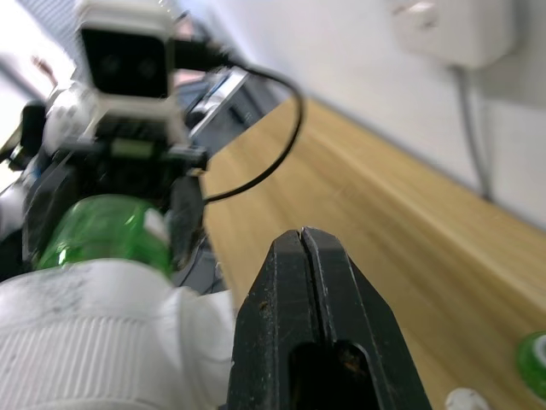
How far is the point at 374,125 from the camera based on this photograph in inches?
18.45

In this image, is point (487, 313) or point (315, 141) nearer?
point (487, 313)

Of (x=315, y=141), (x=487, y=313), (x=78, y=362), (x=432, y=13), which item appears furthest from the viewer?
(x=315, y=141)

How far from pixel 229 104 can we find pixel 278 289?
1.030m

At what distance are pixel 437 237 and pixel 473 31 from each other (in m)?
0.215

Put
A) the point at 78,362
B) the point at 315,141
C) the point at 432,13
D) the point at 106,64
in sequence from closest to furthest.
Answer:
the point at 78,362
the point at 106,64
the point at 432,13
the point at 315,141

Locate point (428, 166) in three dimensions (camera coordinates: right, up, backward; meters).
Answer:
(0.191, 0.050, -0.410)

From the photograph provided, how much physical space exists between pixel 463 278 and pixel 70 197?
317 millimetres

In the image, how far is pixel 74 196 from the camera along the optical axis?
150mm

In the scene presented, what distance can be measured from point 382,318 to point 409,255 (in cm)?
30.4

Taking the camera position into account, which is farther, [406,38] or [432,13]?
[406,38]

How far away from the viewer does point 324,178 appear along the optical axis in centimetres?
47.8

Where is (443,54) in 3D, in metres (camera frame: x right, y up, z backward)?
(0.107, 0.097, -0.208)

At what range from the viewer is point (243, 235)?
0.487 m

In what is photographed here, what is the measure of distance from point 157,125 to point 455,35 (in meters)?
0.178

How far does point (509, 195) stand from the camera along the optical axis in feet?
1.014

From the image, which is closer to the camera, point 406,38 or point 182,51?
point 182,51

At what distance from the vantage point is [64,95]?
0.263 m

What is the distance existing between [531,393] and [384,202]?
0.220 meters

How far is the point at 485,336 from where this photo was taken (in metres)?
0.270

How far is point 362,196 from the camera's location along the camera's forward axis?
423 millimetres

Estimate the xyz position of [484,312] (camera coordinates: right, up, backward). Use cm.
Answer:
(17.9, -8.9, -28.1)

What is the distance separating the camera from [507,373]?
25.0 centimetres
